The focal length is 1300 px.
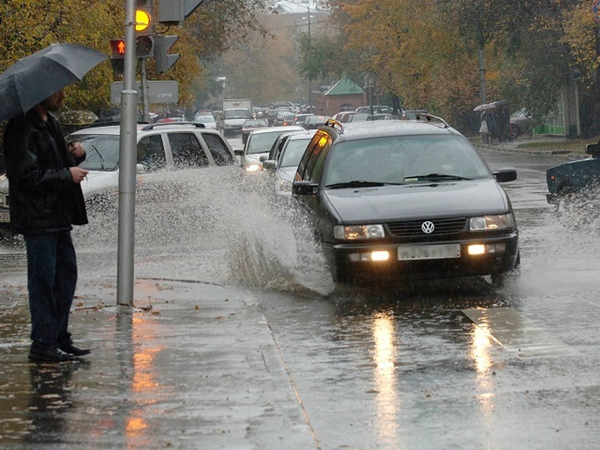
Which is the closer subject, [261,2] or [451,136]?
[451,136]

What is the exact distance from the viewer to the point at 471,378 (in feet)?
24.8

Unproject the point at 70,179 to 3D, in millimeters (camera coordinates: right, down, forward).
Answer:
(-1432, -282, 8078)

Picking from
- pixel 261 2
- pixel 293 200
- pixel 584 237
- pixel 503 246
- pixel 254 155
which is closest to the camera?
pixel 503 246

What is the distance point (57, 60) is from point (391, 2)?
203 ft

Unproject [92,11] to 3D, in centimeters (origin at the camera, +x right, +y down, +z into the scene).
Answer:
(-412, -424, 2569)

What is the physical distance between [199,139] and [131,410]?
13.5 metres

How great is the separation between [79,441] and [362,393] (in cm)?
172

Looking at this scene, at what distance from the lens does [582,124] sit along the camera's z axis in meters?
57.7

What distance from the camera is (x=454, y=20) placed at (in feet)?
171

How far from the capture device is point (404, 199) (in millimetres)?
11414

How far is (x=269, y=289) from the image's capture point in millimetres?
12141

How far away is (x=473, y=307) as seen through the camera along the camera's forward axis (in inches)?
415

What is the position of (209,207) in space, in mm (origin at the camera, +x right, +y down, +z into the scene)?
(-1328, -260, 18969)

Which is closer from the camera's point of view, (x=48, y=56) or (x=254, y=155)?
(x=48, y=56)

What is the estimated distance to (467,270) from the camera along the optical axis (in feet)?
36.5

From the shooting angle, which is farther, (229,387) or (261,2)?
(261,2)

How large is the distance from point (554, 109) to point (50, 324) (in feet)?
166

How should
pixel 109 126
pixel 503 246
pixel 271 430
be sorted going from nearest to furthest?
pixel 271 430 < pixel 503 246 < pixel 109 126

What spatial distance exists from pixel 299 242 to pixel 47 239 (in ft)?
14.9

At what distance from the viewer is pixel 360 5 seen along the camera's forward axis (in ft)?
240

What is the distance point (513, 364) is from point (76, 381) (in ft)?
8.69

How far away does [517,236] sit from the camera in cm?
1145
